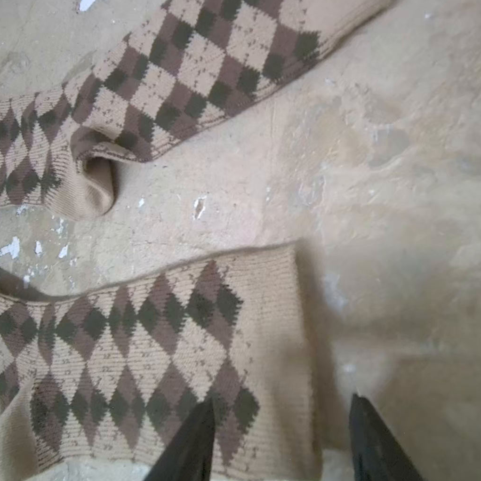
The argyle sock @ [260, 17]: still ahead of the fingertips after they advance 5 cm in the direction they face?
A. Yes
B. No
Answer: A
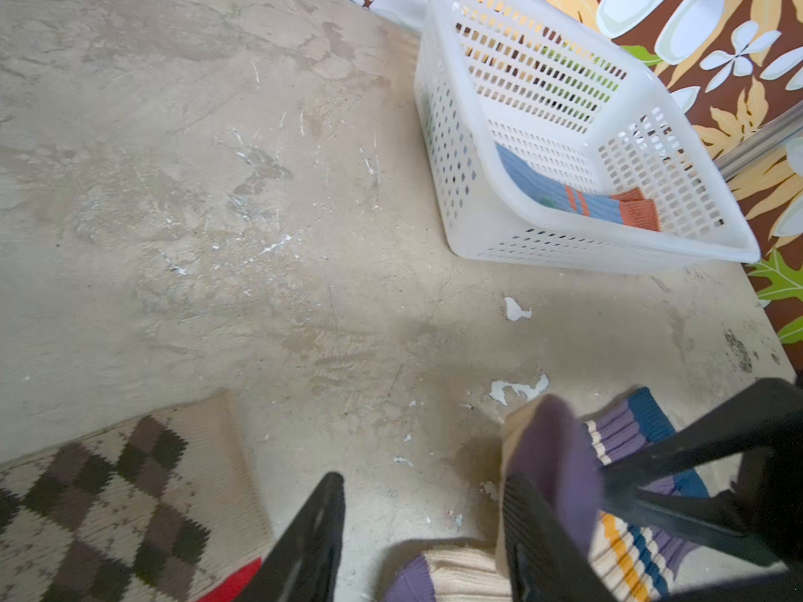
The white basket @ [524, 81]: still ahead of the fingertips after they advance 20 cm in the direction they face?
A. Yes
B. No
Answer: A
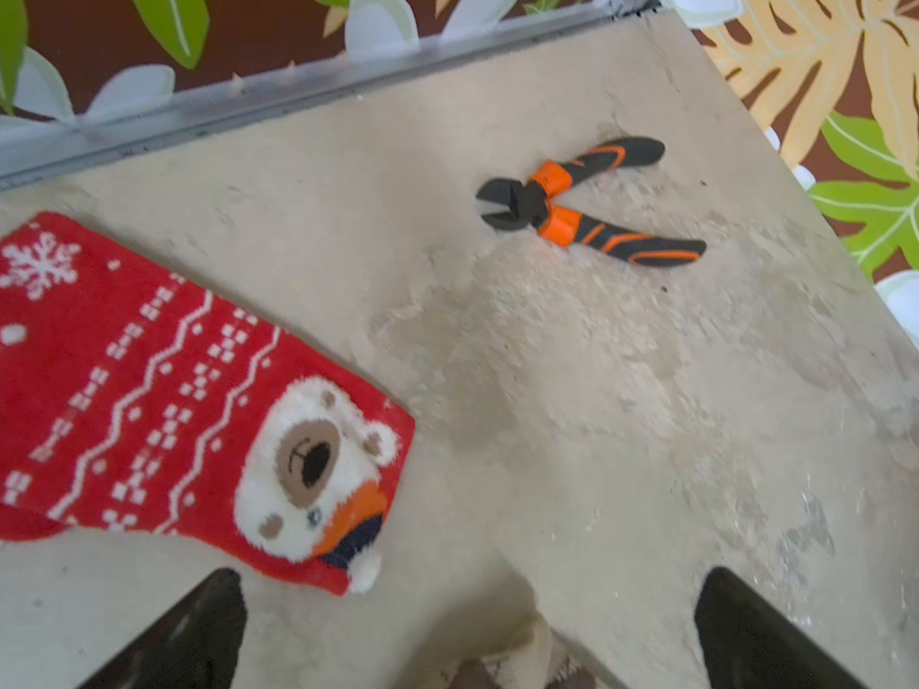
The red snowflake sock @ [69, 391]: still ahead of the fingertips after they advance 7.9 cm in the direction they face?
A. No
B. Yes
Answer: A
